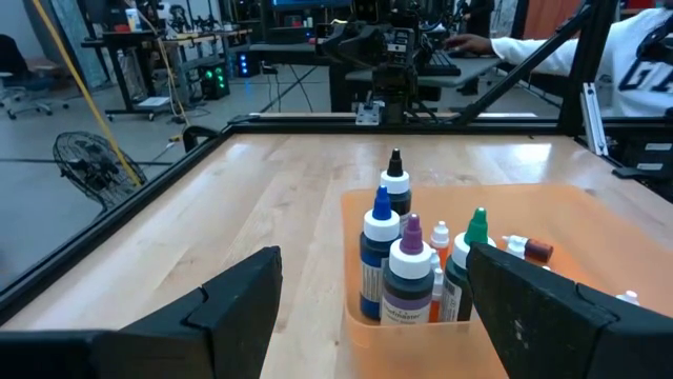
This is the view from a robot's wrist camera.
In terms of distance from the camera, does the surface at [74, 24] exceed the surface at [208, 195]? Yes.
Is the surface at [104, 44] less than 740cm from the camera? Yes.
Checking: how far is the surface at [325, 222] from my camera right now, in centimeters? Approx. 43.7cm.
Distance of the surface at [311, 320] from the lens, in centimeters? Approx. 29.7cm.
